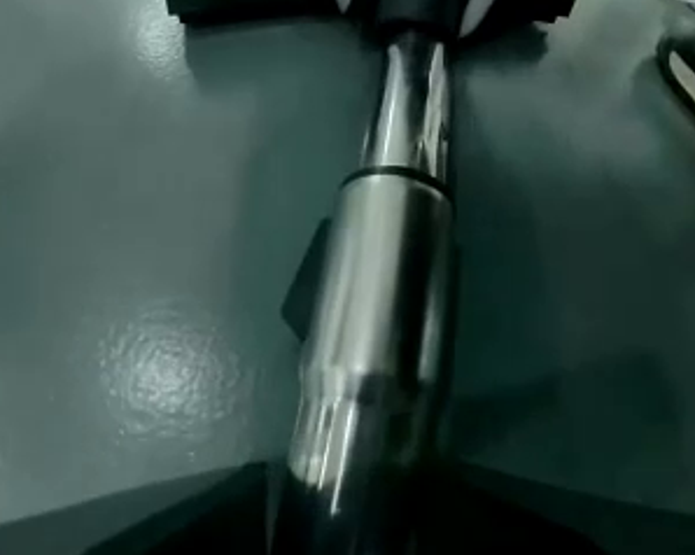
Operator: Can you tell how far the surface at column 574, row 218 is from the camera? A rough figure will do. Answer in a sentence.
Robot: The camera is separated from the surface at column 574, row 218 by 16 centimeters.
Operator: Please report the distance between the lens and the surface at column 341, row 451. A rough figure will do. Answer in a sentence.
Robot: The surface at column 341, row 451 sits 8 centimeters from the camera.
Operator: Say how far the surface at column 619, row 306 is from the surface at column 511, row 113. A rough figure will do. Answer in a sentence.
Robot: In the real scene, the surface at column 619, row 306 and the surface at column 511, row 113 are separated by 12 centimeters, point to point.
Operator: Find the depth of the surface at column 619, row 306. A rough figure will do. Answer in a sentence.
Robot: Relative to the camera, the surface at column 619, row 306 sits at a depth of 15 centimeters.
